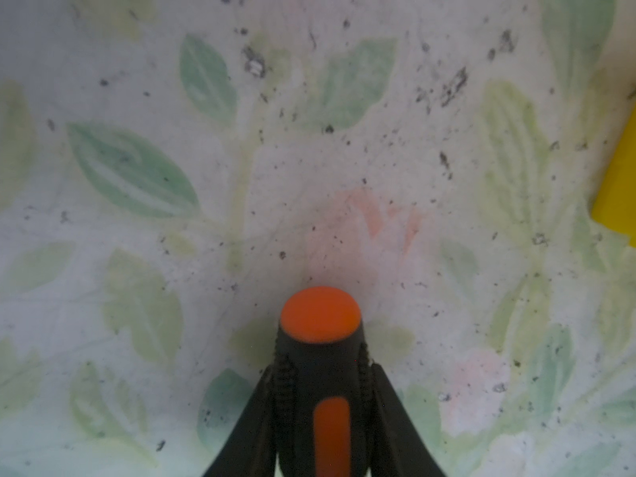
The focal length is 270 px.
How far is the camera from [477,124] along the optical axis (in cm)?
8.7

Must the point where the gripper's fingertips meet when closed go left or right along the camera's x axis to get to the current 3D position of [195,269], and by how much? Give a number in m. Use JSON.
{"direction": "left", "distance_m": 0.041}

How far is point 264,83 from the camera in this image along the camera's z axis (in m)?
0.077

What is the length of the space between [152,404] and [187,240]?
57mm

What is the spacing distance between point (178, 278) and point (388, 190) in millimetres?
73

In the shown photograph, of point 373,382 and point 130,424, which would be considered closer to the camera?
point 373,382

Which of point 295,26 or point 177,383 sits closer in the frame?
point 295,26

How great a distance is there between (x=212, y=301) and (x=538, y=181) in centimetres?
12.2

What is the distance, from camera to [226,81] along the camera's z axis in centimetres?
7.6

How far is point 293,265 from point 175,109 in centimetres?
5.5

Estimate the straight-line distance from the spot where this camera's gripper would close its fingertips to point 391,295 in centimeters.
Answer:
3.8

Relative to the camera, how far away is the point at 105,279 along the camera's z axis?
0.277 feet

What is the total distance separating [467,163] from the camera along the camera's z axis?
0.295 ft

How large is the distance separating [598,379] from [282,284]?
0.497 feet

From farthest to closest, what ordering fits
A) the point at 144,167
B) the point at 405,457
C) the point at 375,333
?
the point at 375,333, the point at 144,167, the point at 405,457

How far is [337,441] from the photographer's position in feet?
0.217

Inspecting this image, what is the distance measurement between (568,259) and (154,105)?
15.4 centimetres

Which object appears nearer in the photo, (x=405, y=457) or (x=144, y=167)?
(x=405, y=457)

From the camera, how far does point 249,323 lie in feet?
0.307

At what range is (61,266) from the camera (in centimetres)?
8.2

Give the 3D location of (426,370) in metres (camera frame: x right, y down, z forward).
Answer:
(0.044, 0.049, 0.107)

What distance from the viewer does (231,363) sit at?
9.6cm

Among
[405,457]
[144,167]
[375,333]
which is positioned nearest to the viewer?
[405,457]

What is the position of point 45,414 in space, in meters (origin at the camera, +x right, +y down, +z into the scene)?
(-0.089, 0.054, 0.092)

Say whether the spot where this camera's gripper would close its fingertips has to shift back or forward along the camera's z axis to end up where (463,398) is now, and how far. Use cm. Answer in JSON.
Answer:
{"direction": "forward", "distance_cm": 1.7}

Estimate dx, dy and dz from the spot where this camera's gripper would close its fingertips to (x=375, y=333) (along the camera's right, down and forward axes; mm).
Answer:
(19, -15, 5)

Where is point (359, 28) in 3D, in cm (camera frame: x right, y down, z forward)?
(1.2, -5.8, 7.7)
